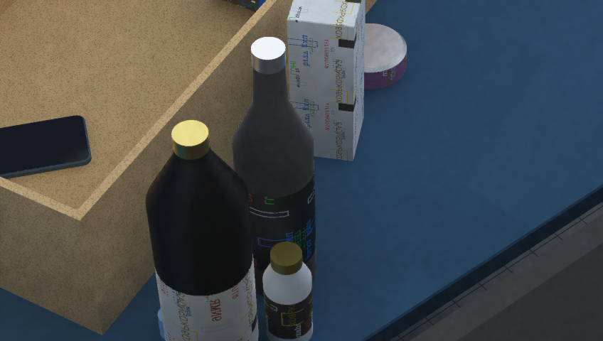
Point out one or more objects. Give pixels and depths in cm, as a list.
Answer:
- bottle [202,243]: 118.9 cm

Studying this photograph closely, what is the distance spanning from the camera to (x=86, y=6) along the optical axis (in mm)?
1752

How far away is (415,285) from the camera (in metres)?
1.441

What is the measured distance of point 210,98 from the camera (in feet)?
4.706

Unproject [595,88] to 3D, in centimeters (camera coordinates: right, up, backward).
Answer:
(33.7, 9.4, -163.6)

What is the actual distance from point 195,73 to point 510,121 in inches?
14.52

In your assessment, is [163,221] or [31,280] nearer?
[163,221]

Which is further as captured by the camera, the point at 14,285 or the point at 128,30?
the point at 128,30

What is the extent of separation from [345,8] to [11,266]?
42.2 centimetres

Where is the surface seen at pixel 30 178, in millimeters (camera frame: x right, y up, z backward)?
(-294, -9, -1552)

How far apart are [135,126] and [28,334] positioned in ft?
0.984

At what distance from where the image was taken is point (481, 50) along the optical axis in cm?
168.5

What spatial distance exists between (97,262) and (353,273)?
0.885ft

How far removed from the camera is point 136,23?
172.8 cm

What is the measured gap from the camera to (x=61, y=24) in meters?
1.729

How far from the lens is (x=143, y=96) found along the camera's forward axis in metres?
1.638

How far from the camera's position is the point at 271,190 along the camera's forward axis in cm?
131.7

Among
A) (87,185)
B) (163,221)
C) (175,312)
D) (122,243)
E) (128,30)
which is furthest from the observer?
(128,30)
